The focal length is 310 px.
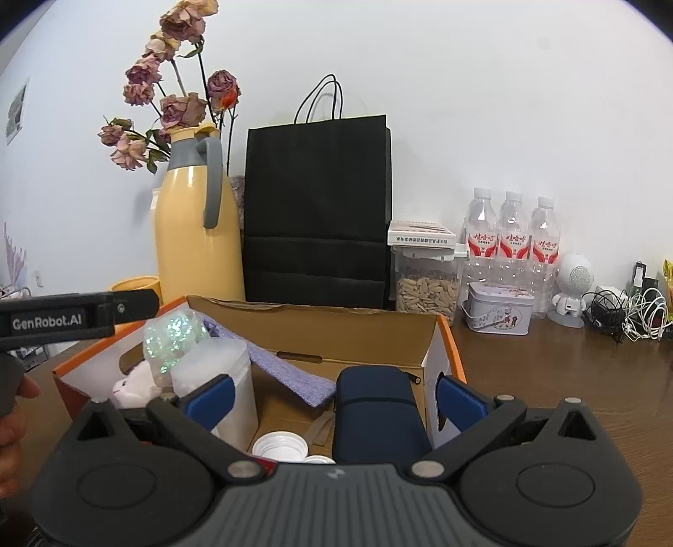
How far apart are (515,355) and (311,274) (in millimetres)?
348

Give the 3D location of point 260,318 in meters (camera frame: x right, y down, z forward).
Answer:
(-0.095, 0.019, 0.379)

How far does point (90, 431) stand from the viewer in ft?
0.202

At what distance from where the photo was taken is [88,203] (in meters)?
0.774

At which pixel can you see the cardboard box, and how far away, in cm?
[353, 326], 35.8 cm

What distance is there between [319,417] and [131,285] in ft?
1.387

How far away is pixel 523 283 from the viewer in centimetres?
49.4

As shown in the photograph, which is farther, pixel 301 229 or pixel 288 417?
pixel 301 229

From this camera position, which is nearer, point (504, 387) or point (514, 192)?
point (504, 387)

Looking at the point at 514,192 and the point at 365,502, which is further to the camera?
the point at 514,192

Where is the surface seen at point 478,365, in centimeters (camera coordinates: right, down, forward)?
(18.1, 8.0, 36.7)

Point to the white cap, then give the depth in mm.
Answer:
(280, 447), 214 mm

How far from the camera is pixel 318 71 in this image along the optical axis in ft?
1.667

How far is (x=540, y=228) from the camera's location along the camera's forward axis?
46.9 centimetres

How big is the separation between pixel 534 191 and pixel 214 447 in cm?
63.5

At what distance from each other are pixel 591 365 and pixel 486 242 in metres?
0.275

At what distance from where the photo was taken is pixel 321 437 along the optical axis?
0.825 ft

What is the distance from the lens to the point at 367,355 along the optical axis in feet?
1.203

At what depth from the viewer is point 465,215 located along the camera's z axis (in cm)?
54.0
